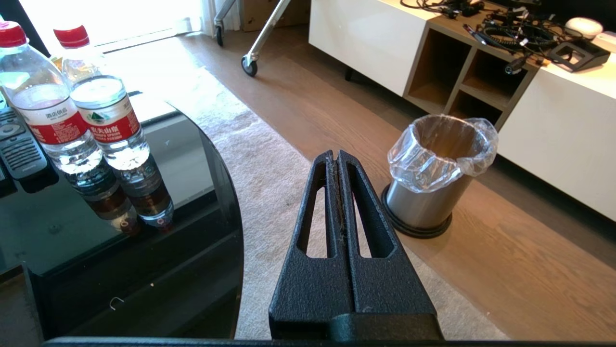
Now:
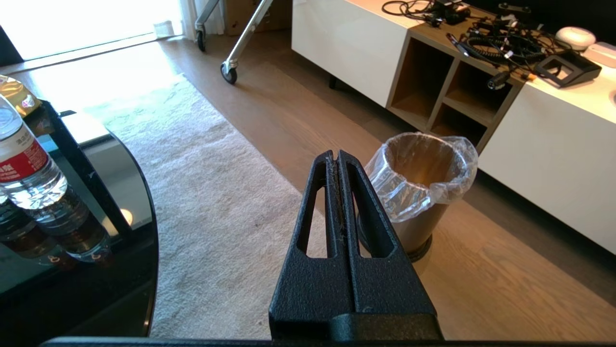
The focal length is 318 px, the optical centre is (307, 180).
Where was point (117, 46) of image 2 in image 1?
[139, 41]
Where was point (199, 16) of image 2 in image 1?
[218, 13]
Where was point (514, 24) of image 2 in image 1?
[526, 15]
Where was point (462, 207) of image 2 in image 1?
[477, 188]
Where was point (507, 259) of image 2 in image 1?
[522, 233]
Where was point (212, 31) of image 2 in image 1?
[229, 26]
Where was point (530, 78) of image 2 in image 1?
[544, 63]
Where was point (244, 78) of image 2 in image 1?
[263, 71]
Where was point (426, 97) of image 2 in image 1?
[441, 85]
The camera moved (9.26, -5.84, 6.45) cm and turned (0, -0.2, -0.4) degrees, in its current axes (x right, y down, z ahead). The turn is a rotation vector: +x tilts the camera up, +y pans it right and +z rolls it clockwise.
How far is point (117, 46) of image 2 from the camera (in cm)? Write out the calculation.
In image 1: (139, 41)
Lens distortion: small
With the camera's turn undone = (139, 41) rotated by (0, 0.2, 0.4) degrees = (141, 40)
Parallax in x = 141 - 117 = 24 px
Pixels from centre = 141 - 307 = -166 px
Depth = (focal length · move right - pixels from centre · move ahead) / parallax = (318 · 9.26 - (-166) · 6.45) / 24 = (2944.68 - (-1070.7)) / 24 = 4015.38 / 24 = 167.3 cm
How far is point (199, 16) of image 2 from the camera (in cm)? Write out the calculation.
In image 1: (218, 13)
Lens distortion: small
With the camera's turn undone = (218, 13) rotated by (0, 0.2, 0.4) degrees = (220, 13)
Parallax in x = 220 - 199 = 21 px
Pixels from centre = 220 - 307 = -87 px
Depth = (focal length · move right - pixels from centre · move ahead) / parallax = (318 · 9.26 - (-87) · 6.45) / 21 = (2944.68 - (-561.15)) / 21 = 3505.83 / 21 = 166.9 cm
